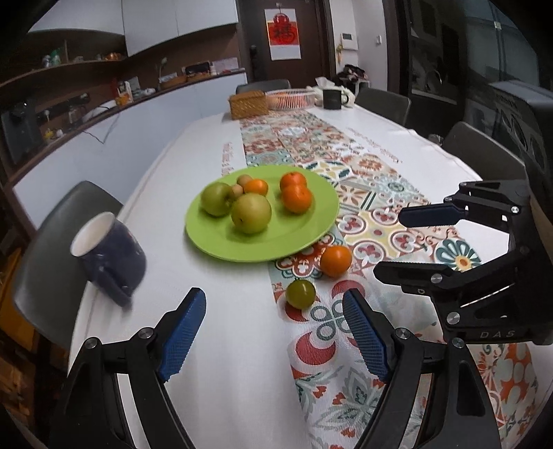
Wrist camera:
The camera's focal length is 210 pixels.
Facing the same way as the lens, would the dark blue mug at pixel x=111, y=259 be off to your left or right?

left

Measuring each object's horizontal distance from the right edge of the image, which is closer, the black mug at pixel x=332, y=98 or the dark blue mug at pixel x=111, y=259?

the black mug

